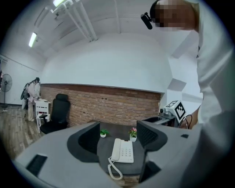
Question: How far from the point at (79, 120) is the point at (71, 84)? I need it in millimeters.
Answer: It's about 860 mm.

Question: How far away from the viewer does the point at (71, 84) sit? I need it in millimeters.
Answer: 1079 mm.

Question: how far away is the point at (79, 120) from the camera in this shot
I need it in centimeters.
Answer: Estimated at 104.5 cm.

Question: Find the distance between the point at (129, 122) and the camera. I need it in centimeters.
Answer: The depth is 94.8 cm.

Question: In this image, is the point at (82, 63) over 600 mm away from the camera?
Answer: yes

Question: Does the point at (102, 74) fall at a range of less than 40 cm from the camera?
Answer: no

